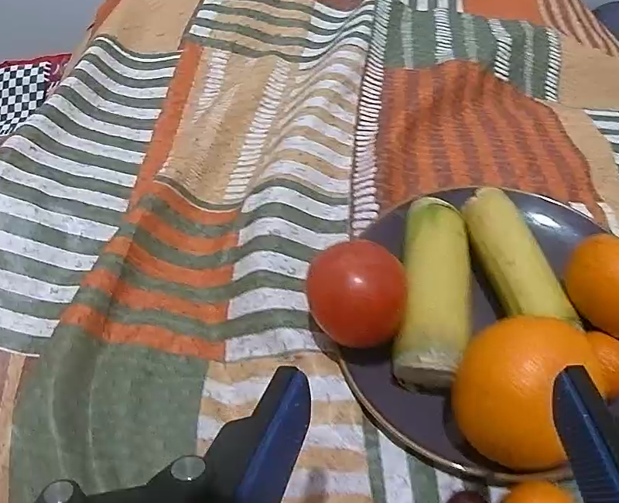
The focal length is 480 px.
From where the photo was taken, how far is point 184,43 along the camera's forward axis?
0.413m

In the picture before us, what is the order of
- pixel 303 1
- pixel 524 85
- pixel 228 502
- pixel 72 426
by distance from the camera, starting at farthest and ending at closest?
1. pixel 303 1
2. pixel 524 85
3. pixel 72 426
4. pixel 228 502

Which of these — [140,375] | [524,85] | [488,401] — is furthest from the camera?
[524,85]

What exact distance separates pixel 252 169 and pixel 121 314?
0.463 feet

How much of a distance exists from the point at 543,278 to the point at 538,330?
2.62 inches

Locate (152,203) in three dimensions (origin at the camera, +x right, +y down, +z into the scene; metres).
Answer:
(-0.100, -0.029, 0.289)

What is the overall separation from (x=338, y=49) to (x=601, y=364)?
0.340 meters

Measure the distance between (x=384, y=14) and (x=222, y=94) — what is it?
7.72 inches

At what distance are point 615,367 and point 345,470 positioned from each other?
0.441 feet

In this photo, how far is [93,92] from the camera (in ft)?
1.181

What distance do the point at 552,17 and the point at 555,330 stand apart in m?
0.515

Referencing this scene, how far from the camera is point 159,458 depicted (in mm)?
202

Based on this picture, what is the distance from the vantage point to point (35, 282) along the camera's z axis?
0.899 feet

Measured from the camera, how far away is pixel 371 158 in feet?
1.074

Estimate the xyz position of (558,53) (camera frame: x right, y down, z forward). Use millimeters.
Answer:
(263, -224, 441)

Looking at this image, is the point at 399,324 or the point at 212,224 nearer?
the point at 399,324

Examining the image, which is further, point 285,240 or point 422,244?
point 285,240

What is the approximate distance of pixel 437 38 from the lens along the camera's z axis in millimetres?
441

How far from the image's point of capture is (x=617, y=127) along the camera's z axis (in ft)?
1.164

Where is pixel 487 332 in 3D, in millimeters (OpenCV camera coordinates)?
(71, 33, 180)

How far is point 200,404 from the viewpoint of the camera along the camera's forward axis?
22.2cm

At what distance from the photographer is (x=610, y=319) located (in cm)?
19.8

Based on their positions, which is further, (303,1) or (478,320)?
(303,1)
